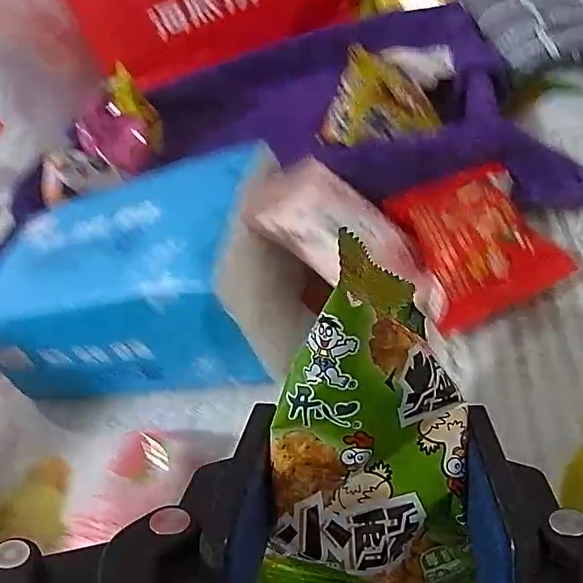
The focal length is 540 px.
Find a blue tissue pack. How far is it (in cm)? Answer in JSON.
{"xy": [137, 284], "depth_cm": 18.0}
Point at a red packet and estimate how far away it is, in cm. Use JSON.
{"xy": [478, 245], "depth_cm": 19.5}
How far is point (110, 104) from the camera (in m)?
0.34
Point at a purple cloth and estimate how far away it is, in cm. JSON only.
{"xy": [269, 95], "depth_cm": 40.1}
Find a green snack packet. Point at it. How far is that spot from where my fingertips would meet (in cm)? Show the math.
Where the fingertips would meet: at (374, 431), depth ≈ 12.9 cm
Green snack packet: at (370, 415), depth ≈ 10.4 cm
Forward = object depth - fingertip depth = 10.4 - 12.9 = -2.5 cm
Right of the fingertips ≈ -0.1 cm
Down from the fingertips ≈ -1.0 cm
Straight-line distance = sqrt(forward^2 + right^2 + down^2) = sqrt((-2.5)^2 + (-0.1)^2 + (-1.0)^2) = 2.7 cm
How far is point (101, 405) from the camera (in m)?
0.22
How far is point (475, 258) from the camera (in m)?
0.19
